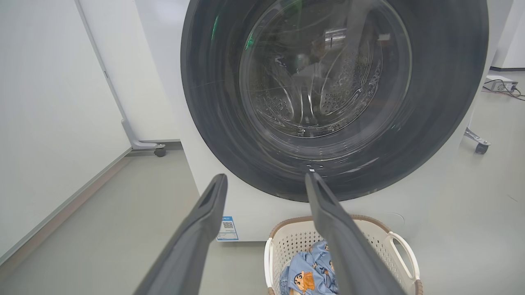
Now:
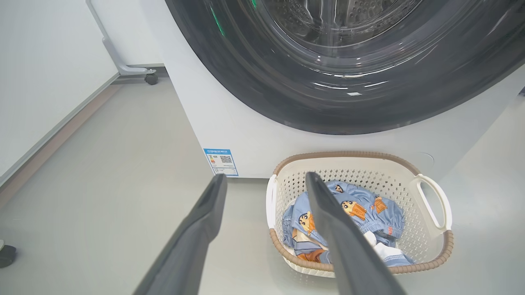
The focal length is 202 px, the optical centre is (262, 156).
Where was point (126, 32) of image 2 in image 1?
[142, 115]
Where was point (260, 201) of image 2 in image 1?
[257, 264]
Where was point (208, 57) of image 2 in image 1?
[220, 151]
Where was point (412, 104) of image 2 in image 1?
[369, 178]
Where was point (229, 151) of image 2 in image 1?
[230, 218]
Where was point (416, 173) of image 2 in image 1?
[387, 230]
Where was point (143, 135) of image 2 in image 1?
[150, 203]
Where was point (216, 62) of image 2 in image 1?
[225, 154]
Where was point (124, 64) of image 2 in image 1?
[137, 140]
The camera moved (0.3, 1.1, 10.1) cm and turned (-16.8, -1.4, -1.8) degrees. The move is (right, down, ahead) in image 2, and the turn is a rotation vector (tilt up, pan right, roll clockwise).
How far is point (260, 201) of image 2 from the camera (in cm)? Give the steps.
Match in image 1: (257, 264)
Lens distortion: small
Corrected for the turn = (257, 264) rotated by (16.8, 1.4, 1.8) degrees = (260, 196)
Parallax in y = 196 − 201 = -5 px, too small to triangulate
Depth by eye ≈ 50.1 cm
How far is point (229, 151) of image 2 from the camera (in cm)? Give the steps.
Match in image 1: (230, 218)
Lens distortion: small
Corrected for the turn = (230, 218) rotated by (16.8, 1.4, 1.8) degrees = (235, 156)
Parallax in x = 235 − 229 = 6 px, too small to triangulate
Depth by eye ≈ 46.0 cm
